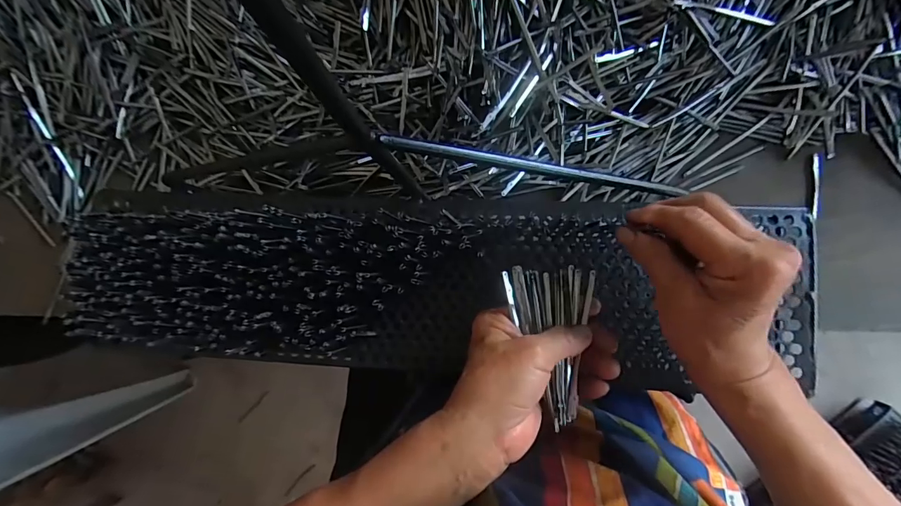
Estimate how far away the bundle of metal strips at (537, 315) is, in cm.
29.4
